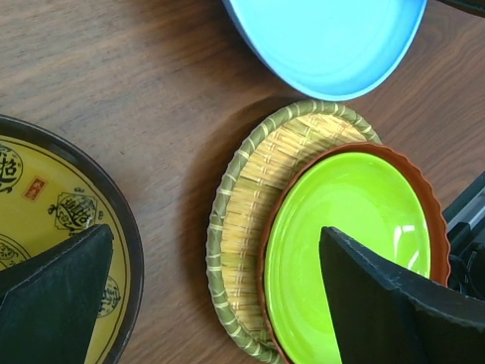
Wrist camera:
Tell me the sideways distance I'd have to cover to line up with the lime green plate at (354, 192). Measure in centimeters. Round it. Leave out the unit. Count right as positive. +9
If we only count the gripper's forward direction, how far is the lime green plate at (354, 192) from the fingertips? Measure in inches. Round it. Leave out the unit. 3
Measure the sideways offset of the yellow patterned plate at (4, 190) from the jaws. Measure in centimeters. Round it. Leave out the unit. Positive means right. -9
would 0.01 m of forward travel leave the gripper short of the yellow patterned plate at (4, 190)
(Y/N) Y
